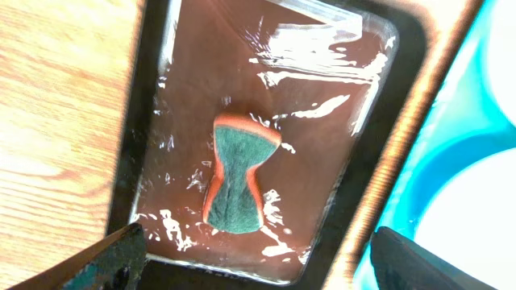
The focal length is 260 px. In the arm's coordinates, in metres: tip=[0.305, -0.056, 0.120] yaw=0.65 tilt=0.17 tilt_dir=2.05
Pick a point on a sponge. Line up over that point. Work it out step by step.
Sponge: pixel (246, 143)
Going straight down, the gripper lands at: (253, 151)
Error right in the picture ≈ -0.006 m
Error up in the picture ≈ 0.006 m
Picture right, in the arm's axes = (cos(yaw), sin(yaw)) = (cos(0.65), sin(0.65)) = (0.796, 0.605)
Picture up, in the arm's axes = (-sin(yaw), cos(yaw)) = (-0.605, 0.796)
Move = error right × picture right + error up × picture up = -0.006 × (0.796, 0.605) + 0.006 × (-0.605, 0.796) = (-0.008, 0.001) m
Target = tip + move = (0.305, -0.056) + (-0.008, 0.001) = (0.297, -0.055) m
Distance to move = √((-0.008)² + 0.001²) = 0.008 m
Lined up before the move (within 0.02 m)? 0.008 < 0.02, so yes
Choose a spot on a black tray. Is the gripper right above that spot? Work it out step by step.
Black tray: pixel (164, 276)
Going straight down, the gripper lands at: (253, 151)
Error right in the picture ≈ -0.083 m
Error up in the picture ≈ -0.128 m
Picture right, in the arm's axes = (cos(yaw), sin(yaw)) = (cos(0.65), sin(0.65)) = (0.796, 0.605)
Picture up, in the arm's axes = (-sin(yaw), cos(yaw)) = (-0.605, 0.796)
Move = error right × picture right + error up × picture up = -0.083 × (0.796, 0.605) + (-0.128) × (-0.605, 0.796) = (0.011, -0.152) m
Target = tip + move = (0.305, -0.056) + (0.011, -0.152) = (0.316, -0.208) m
Distance to move = √(0.011² + (-0.152)²) = 0.152 m
Lined up (within 0.02 m)? 0.152 ≥ 0.02, so no
